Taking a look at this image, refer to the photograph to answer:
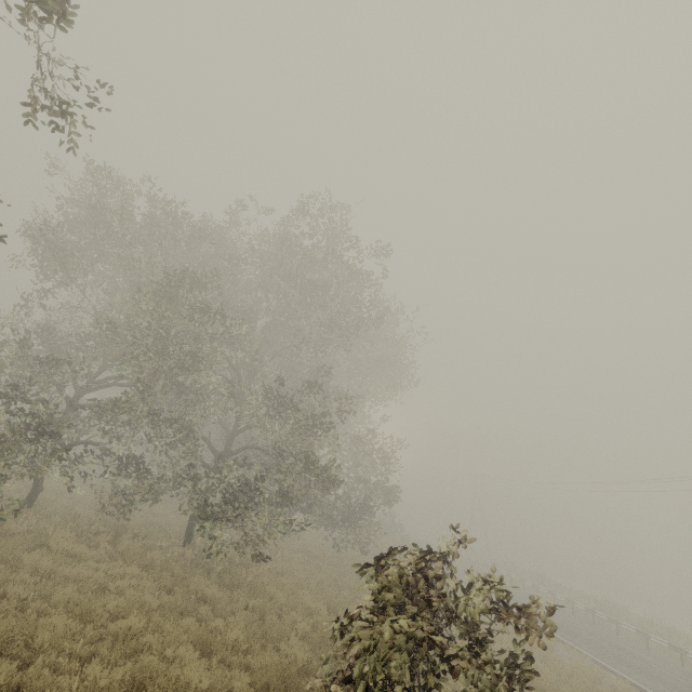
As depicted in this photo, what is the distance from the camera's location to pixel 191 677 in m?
5.95

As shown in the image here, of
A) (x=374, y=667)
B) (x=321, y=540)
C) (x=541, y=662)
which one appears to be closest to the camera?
(x=374, y=667)

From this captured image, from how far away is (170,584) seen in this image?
10.1 metres

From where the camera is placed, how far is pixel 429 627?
4.79 meters

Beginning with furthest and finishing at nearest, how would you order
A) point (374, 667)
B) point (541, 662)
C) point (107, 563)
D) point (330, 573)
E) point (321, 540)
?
point (321, 540), point (330, 573), point (541, 662), point (107, 563), point (374, 667)

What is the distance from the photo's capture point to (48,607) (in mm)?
7523

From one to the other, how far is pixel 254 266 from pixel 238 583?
12.6m

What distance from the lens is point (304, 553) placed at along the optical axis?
19984 millimetres

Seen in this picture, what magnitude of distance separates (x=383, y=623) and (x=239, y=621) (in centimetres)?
583

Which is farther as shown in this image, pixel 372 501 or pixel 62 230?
pixel 372 501

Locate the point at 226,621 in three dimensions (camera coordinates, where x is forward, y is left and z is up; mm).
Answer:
(8625, 2978, -6860)

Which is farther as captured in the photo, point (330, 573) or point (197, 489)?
point (330, 573)

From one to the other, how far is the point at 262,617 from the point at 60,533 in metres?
7.53

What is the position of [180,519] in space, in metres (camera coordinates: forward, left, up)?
(19.56, 9.38, -9.81)

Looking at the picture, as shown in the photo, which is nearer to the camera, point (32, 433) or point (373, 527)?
point (32, 433)

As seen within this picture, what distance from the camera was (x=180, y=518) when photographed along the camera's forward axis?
64.8ft

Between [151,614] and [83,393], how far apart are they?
10.3m

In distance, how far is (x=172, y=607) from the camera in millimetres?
8891

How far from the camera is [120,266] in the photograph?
1538 cm

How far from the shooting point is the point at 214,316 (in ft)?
40.4

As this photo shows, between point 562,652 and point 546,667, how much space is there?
554 cm

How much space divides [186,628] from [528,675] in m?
7.33

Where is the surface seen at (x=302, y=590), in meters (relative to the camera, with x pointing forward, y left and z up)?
(12.81, 1.62, -9.07)
